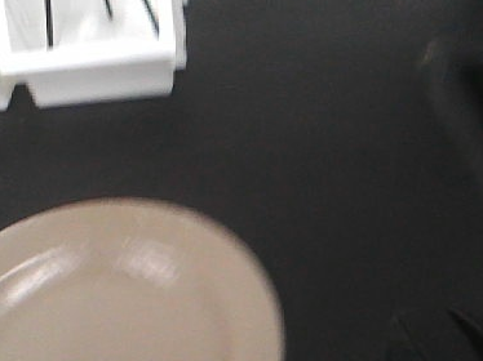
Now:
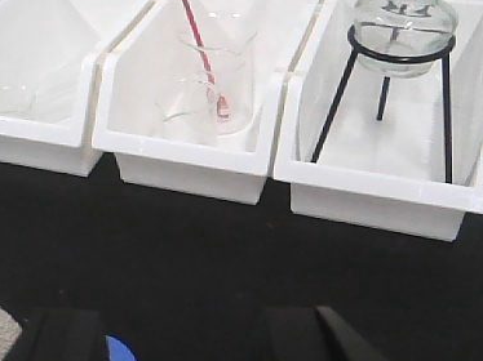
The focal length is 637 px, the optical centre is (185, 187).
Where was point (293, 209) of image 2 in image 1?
[39, 103]
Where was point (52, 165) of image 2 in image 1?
out of view
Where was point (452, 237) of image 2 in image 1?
[171, 88]
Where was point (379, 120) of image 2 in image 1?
[110, 18]
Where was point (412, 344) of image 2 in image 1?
[143, 173]
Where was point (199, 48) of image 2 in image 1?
out of view
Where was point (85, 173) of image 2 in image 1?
out of view
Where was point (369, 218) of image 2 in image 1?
[102, 91]
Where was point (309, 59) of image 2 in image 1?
out of view
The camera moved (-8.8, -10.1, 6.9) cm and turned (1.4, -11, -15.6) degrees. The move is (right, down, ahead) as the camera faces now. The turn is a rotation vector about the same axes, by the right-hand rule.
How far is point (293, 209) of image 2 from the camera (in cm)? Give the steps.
Same point in image 1: (39, 103)
Lens distortion: small
Without the rotation = (39, 103) rotated by (-1.4, 11, 15.6) degrees = (188, 101)
Disparity in y = 101 − 209 = -108 px
Pixels from centre = 101 − 187 = -86 px
Depth = (focal length × move down − pixels from centre × move ahead) / disparity = (637 × (-10.1) − (-86) × 6.9) / (-108) = (-6433.7 − (-593.4)) / (-108) = -5840.3 / (-108) = 54.1 cm
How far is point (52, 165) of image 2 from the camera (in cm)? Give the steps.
Same point in image 1: out of view, so can't triangulate
Depth by eye ≈ 60.0 cm
